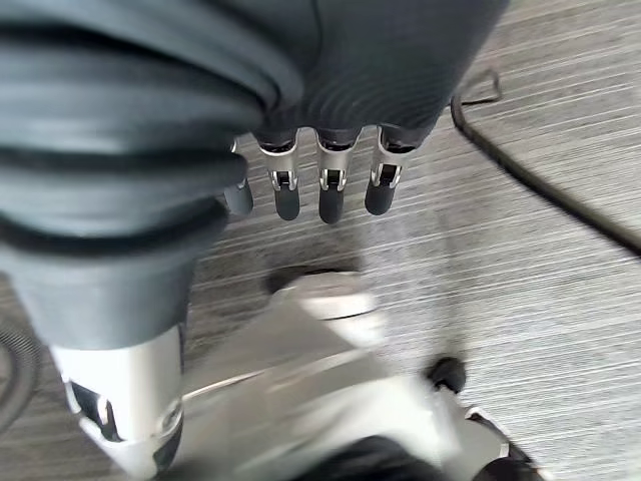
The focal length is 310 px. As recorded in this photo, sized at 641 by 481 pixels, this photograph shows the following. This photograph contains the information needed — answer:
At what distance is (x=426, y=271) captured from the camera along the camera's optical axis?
1.983ft

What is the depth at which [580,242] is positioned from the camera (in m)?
0.560

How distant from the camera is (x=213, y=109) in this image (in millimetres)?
54

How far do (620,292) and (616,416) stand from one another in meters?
0.242

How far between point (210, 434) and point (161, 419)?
129 mm

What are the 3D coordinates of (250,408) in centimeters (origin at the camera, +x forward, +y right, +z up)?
(19.4, -3.3, -9.3)

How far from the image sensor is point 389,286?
2.029 feet

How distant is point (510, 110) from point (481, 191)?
14.4 cm

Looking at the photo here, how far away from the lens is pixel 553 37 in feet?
1.717

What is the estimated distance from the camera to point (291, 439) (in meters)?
0.176

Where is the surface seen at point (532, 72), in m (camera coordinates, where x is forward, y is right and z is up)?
(0.536, 0.388, 0.314)

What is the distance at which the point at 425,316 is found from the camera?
61.6 centimetres

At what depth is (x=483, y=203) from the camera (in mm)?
576

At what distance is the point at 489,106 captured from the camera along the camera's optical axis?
55.5 centimetres

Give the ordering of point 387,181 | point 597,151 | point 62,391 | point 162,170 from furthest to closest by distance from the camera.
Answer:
point 62,391 > point 597,151 > point 387,181 > point 162,170

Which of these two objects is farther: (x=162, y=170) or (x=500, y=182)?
(x=500, y=182)

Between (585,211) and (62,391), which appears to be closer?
(585,211)

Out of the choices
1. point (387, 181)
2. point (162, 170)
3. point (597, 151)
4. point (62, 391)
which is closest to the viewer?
point (162, 170)

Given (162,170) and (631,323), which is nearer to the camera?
(162,170)

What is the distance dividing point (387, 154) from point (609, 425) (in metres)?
0.790

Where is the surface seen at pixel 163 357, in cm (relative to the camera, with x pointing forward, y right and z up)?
(6.8, -3.0, -2.2)

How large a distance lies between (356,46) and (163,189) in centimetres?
4.6
